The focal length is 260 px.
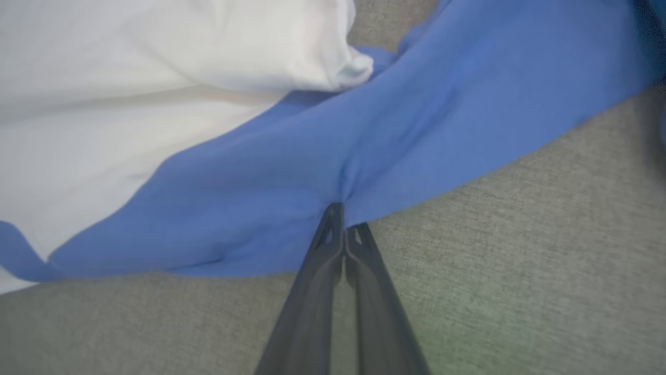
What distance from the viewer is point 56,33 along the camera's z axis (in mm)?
132

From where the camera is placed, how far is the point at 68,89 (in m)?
0.122

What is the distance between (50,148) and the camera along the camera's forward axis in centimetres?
12.7

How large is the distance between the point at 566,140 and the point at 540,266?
0.051 m

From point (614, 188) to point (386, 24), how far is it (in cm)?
11.3

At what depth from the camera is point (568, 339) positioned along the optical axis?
0.088 meters

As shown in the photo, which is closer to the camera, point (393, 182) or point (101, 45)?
point (393, 182)

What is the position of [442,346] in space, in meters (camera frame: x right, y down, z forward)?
(0.040, 0.059, 0.094)

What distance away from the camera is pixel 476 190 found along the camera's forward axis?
101 millimetres

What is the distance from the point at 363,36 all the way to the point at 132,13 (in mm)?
121

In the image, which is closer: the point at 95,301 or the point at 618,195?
the point at 618,195

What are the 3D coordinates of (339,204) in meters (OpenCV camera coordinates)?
(0.003, 0.007, 0.100)

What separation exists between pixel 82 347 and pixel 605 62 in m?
0.268

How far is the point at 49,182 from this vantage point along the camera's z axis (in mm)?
125

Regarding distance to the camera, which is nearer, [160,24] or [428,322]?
[428,322]

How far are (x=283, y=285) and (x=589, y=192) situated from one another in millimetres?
125

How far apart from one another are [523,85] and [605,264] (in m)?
0.073

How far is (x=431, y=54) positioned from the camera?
0.317 ft

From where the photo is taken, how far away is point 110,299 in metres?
0.119

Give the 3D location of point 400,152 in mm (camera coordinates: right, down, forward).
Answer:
(27, -14, 102)

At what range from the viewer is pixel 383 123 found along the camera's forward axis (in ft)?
0.330
